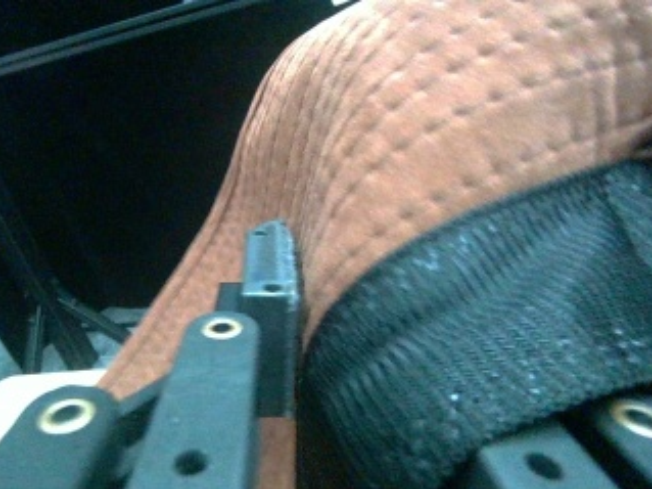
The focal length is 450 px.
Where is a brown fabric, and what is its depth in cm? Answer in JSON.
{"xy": [464, 123], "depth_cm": 7.6}
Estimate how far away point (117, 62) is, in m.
1.12
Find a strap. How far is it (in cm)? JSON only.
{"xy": [505, 328], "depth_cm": 6.4}
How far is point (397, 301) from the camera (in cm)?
7.0
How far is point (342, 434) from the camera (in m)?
0.07
